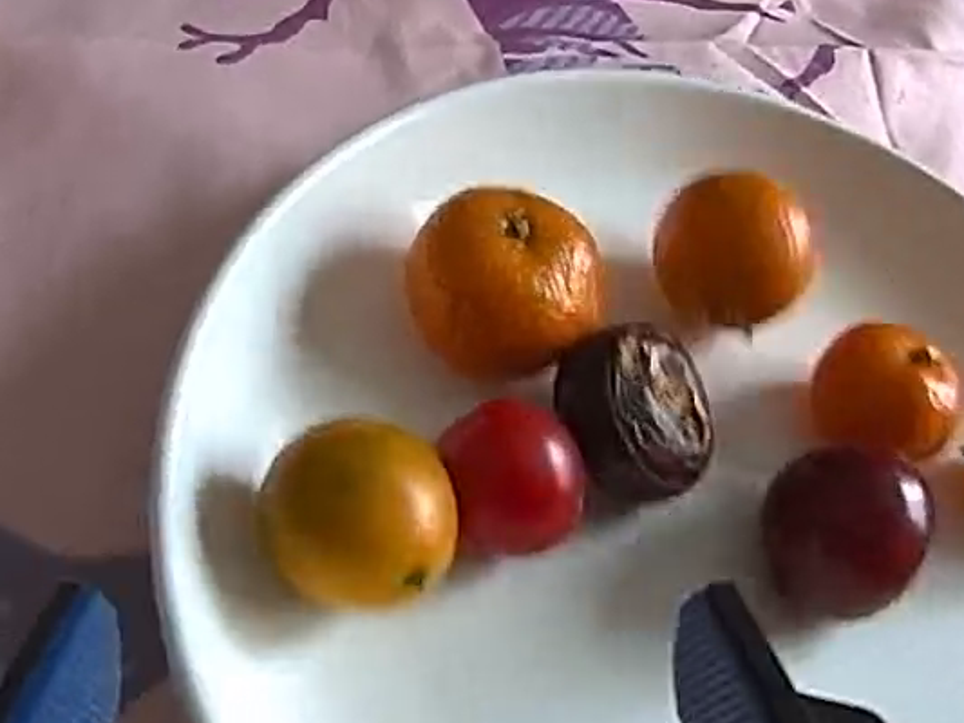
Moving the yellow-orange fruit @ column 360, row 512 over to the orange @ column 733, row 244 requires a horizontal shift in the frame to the right.
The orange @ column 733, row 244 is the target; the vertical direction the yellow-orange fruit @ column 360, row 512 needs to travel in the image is up.
